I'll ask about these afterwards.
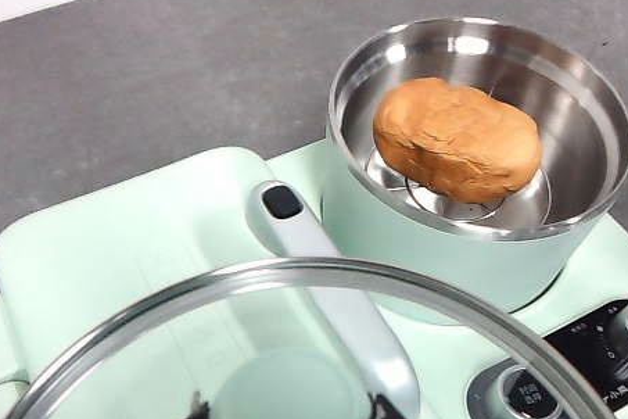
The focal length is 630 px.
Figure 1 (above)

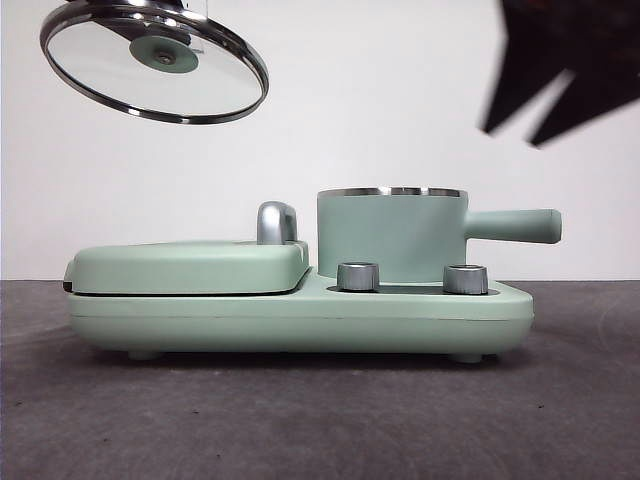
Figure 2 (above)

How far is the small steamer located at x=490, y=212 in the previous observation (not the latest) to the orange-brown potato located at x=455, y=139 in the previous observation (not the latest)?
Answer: Between the small steamer located at x=490, y=212 in the previous observation (not the latest) and the orange-brown potato located at x=455, y=139 in the previous observation (not the latest), the distance is 5.8 cm.
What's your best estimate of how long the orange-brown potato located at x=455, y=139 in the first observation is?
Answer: The longest side of the orange-brown potato located at x=455, y=139 in the first observation is approximately 9.1 cm.
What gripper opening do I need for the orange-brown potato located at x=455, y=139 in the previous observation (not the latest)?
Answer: In reality, the orange-brown potato located at x=455, y=139 in the previous observation (not the latest) is 5.9 cm wide.
